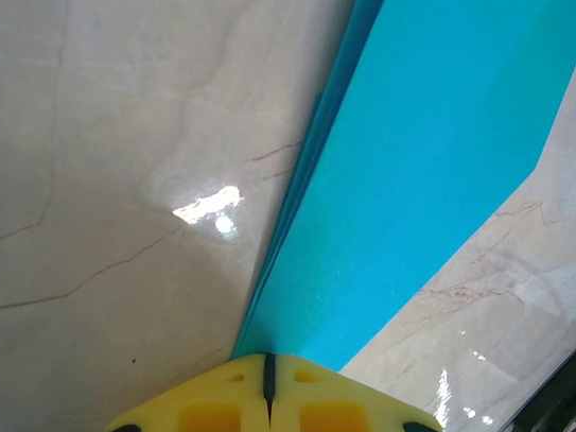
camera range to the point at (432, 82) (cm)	8.8
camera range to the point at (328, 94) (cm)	7.6
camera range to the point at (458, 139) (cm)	10.2
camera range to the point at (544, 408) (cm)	28.2
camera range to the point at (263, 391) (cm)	7.2
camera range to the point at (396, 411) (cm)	6.6
